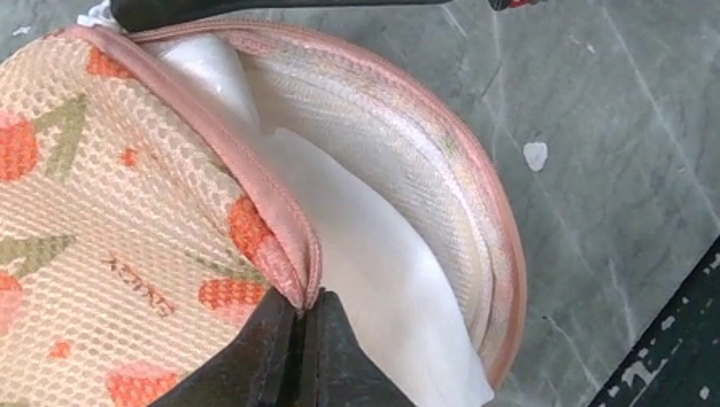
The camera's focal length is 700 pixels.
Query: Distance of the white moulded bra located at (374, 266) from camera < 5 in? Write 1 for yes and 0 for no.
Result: 0
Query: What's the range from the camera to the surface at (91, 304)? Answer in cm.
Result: 18.1
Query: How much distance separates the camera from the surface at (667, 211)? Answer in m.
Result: 0.258
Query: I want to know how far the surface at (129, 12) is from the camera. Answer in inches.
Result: 6.0
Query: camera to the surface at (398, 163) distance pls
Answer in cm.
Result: 18.5
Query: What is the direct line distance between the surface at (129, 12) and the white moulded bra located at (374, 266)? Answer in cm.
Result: 8.4
